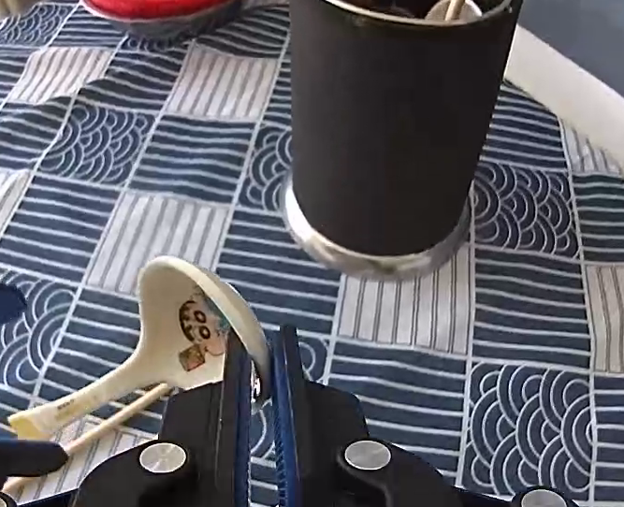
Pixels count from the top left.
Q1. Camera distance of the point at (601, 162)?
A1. Roughly 14.8 inches.

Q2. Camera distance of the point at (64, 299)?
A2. Roughly 12.3 inches.

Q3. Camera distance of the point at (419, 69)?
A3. Roughly 8.5 inches.

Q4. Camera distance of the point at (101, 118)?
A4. Roughly 15.7 inches.

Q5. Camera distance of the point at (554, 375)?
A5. Roughly 11.4 inches.

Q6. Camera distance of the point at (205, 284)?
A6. Roughly 5.1 inches.

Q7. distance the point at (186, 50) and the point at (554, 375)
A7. The distance is about 14.0 inches.

